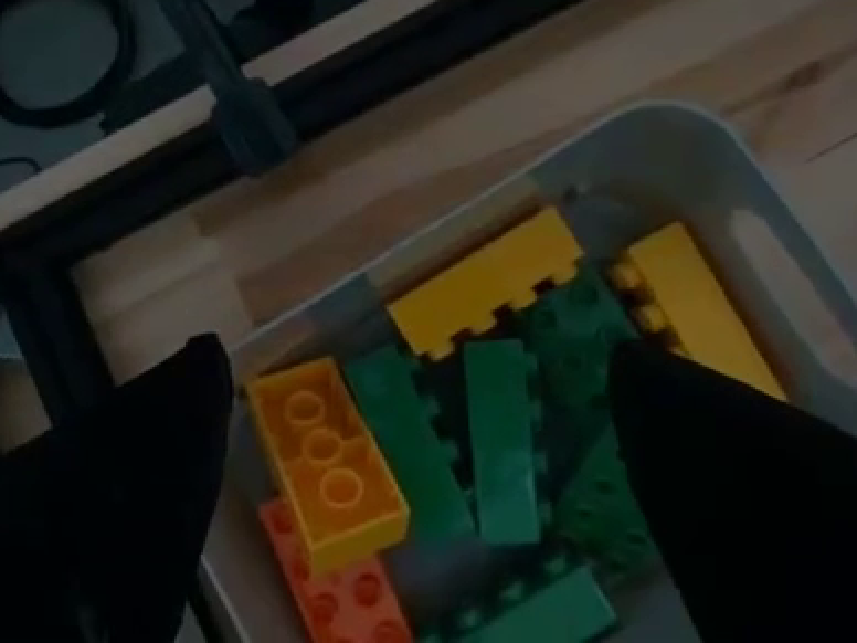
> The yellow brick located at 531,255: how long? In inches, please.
2.5
